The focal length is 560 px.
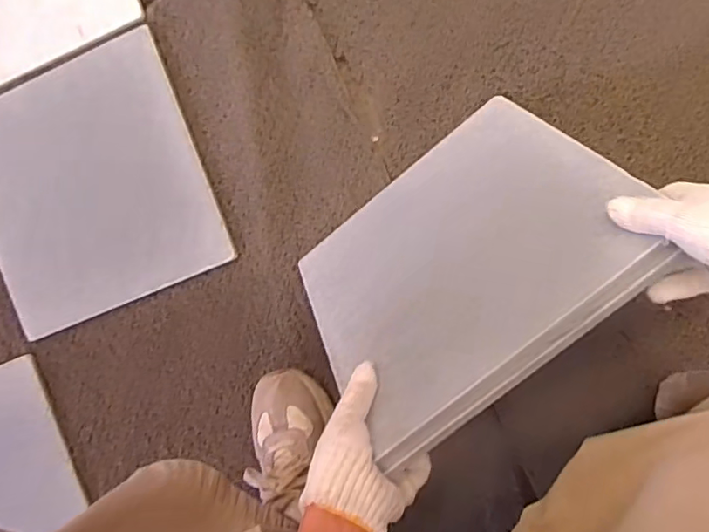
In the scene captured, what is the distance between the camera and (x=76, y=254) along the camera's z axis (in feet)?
2.443

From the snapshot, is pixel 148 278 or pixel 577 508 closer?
pixel 577 508

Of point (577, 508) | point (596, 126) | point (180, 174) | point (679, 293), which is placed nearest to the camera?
point (679, 293)

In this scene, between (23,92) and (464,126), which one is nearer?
(464,126)

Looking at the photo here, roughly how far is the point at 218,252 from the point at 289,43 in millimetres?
265

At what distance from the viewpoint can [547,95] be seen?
1.997 feet

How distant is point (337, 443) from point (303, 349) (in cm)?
28.7

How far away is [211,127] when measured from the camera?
68.9 centimetres

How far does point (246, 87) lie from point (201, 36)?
0.083 meters

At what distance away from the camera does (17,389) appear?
0.803 metres

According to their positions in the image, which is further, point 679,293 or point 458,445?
point 458,445

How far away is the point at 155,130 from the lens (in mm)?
693

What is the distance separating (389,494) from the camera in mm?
404

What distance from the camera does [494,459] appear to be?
643mm

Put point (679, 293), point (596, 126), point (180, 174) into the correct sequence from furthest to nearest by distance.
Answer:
1. point (180, 174)
2. point (596, 126)
3. point (679, 293)

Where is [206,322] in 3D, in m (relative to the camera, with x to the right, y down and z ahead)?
(-0.185, 0.070, 0.712)

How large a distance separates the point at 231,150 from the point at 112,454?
1.402 feet

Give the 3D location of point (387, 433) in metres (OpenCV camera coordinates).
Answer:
(0.026, 0.131, 0.433)

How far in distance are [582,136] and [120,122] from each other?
1.818 feet

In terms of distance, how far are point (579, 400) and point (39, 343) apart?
2.257 ft

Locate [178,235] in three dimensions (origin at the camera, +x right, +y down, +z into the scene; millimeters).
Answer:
(-218, -39, 709)

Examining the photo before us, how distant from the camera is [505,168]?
0.533 meters

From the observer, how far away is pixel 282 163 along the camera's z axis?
2.206 feet
